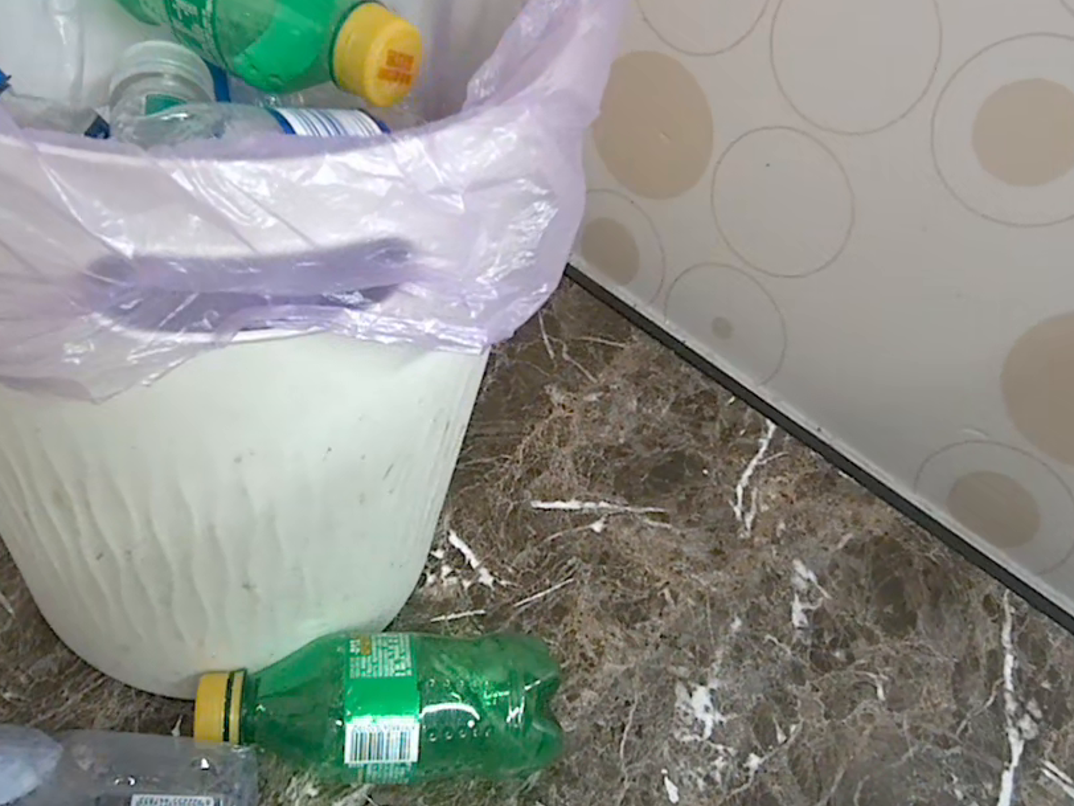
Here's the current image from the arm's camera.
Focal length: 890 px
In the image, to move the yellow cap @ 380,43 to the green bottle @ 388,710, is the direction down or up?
down
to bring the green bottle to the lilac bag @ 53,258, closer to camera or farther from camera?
closer
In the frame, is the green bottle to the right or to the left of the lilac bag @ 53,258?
right
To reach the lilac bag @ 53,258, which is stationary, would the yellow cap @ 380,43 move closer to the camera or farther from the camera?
closer
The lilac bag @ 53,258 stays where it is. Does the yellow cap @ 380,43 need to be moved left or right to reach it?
left
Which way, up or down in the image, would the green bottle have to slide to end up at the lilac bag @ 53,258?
up
